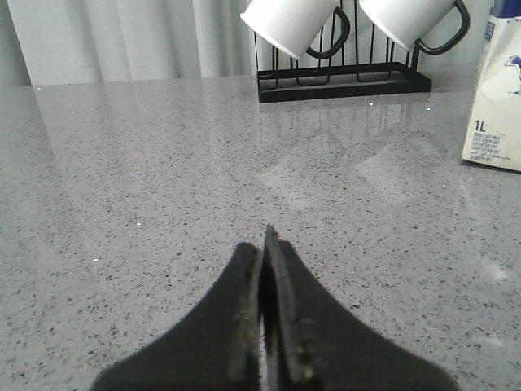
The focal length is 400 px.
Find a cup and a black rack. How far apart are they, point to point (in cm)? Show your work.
Cup: at (405, 20), depth ≈ 46.5 cm
Black rack: at (387, 76), depth ≈ 61.7 cm
Difference across the image ≈ 3.8 cm
Depth difference = 61.7 − 46.5 = 15.2 cm
Straight-line distance = √(difference across the image² + depth difference²) = √(3.8² + 15.2²) = 15.7 cm
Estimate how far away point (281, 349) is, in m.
0.076
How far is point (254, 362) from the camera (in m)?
0.067
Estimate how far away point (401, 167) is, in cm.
33.5
